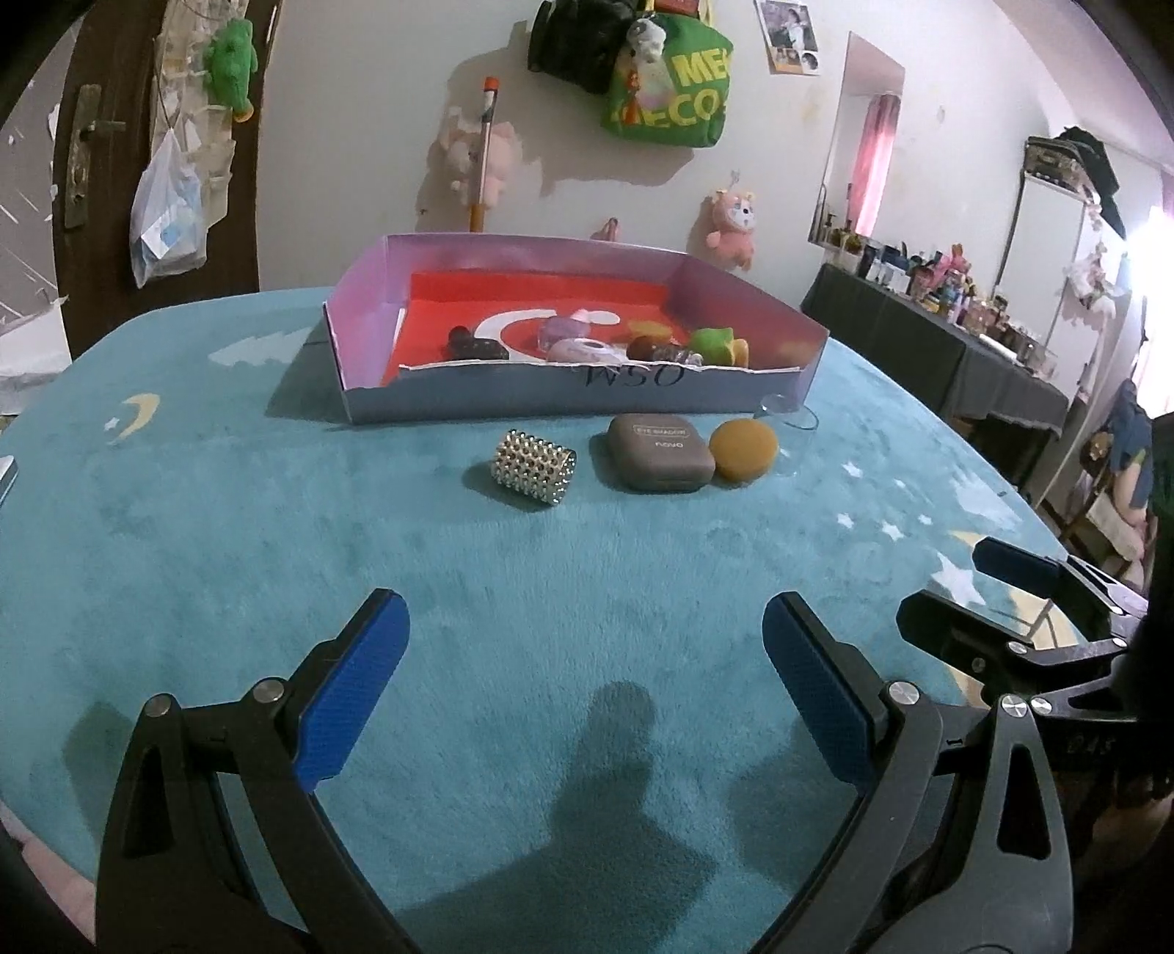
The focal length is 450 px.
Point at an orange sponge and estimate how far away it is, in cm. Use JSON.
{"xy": [743, 450], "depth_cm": 22.5}
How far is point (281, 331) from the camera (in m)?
0.315
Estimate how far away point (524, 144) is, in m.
0.986
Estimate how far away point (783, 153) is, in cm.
106.8
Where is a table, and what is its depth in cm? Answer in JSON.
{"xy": [221, 558], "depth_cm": 13.7}
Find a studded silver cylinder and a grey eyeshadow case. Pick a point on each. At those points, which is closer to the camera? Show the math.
Studded silver cylinder: at (534, 467), depth ≈ 18.9 cm
Grey eyeshadow case: at (661, 453), depth ≈ 21.2 cm
Compare the depths: 18.9 < 21.2
Closer: studded silver cylinder
